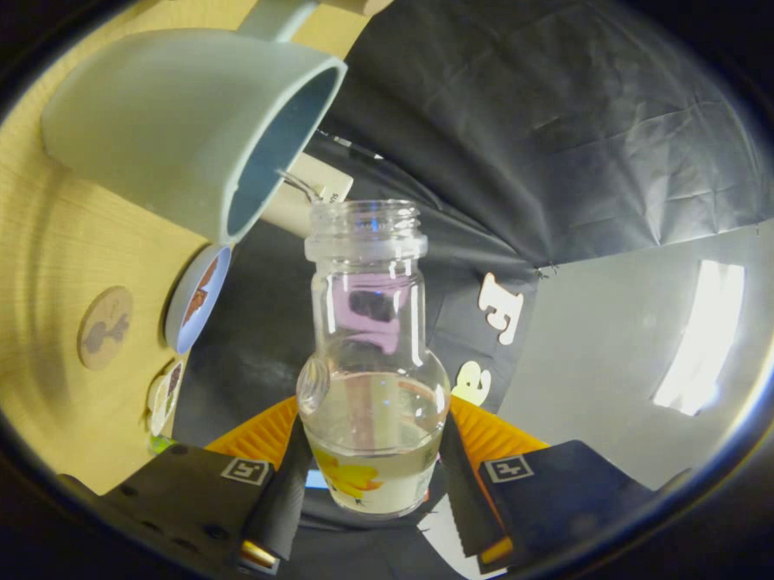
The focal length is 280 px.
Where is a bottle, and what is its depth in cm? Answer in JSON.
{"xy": [371, 382], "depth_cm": 9.2}
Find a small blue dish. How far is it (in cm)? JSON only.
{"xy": [180, 322], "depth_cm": 26.6}
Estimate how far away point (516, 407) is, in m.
1.325
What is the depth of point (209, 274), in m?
0.393
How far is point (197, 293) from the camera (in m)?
0.356
